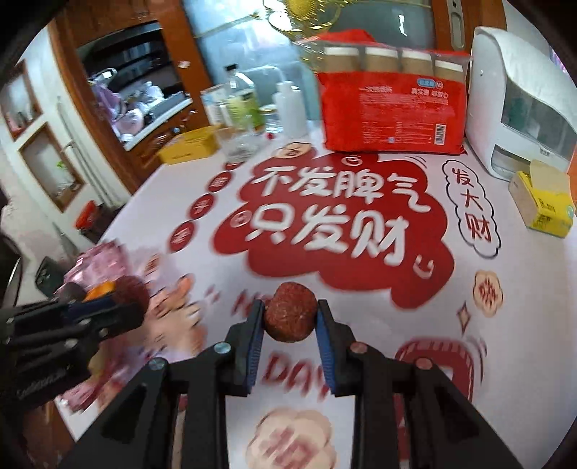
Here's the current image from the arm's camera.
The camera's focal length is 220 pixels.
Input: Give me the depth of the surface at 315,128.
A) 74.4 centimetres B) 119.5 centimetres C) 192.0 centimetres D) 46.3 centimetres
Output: D
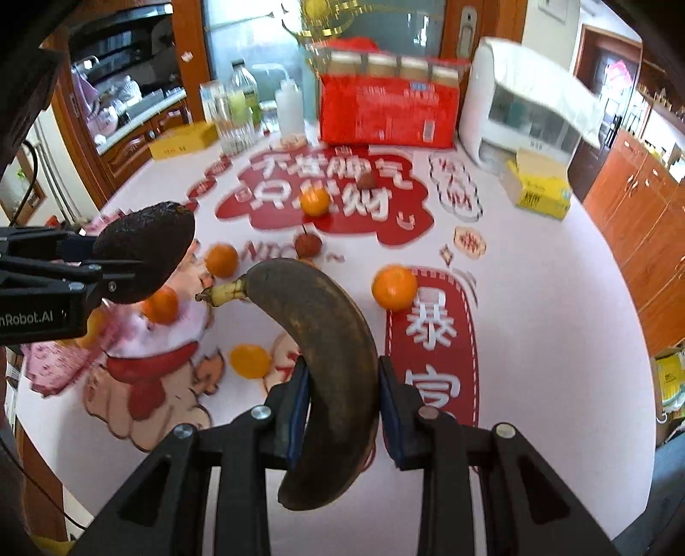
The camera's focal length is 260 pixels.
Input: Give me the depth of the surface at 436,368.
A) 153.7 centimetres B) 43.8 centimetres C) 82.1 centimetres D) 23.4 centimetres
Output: D
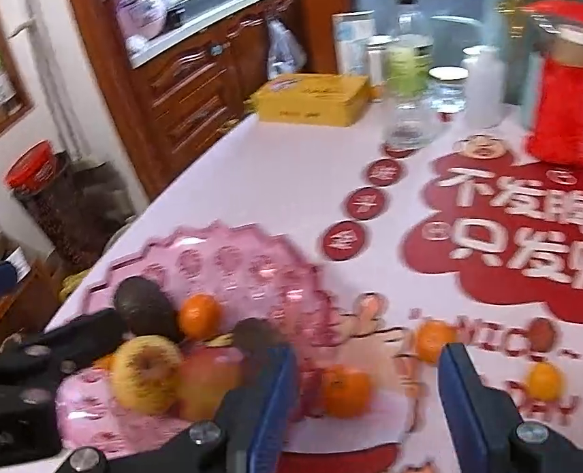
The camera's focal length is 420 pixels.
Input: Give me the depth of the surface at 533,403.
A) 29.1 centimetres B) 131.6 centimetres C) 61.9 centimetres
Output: A
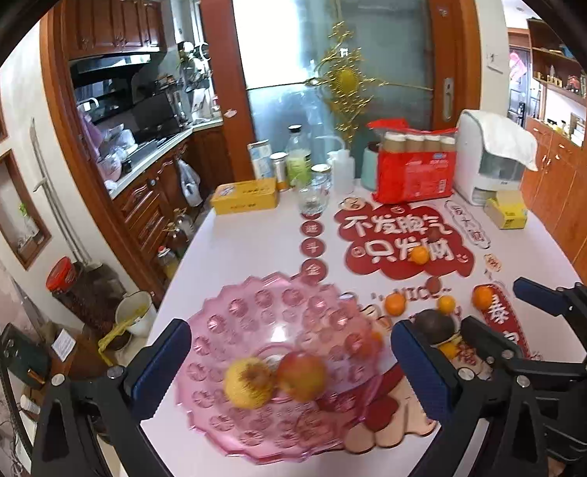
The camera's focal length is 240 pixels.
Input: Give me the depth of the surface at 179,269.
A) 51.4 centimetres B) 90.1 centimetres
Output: A
